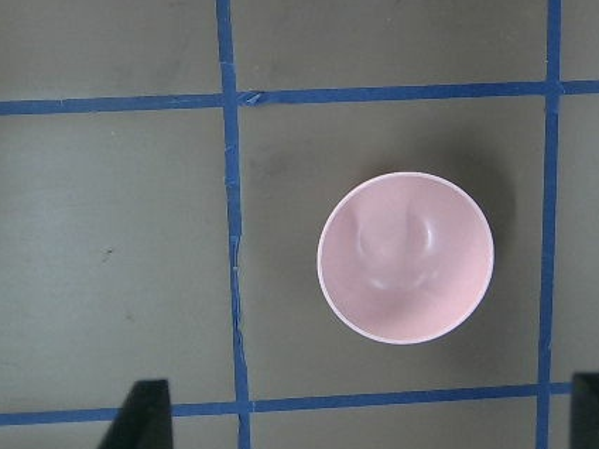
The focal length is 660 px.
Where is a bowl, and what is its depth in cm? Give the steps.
Position in the image: (407, 244)
Opposite edges: (318, 258), (492, 258)
Size in the image = 492 − 318 = 174 px
Actual size ≈ 11.7 cm
Distance = focal length × actual size ÷ size in the image = 660 × 11.7 ÷ 174 = 44.4 cm
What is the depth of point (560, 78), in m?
0.479
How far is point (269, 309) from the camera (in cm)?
49.6
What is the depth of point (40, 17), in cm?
45.3
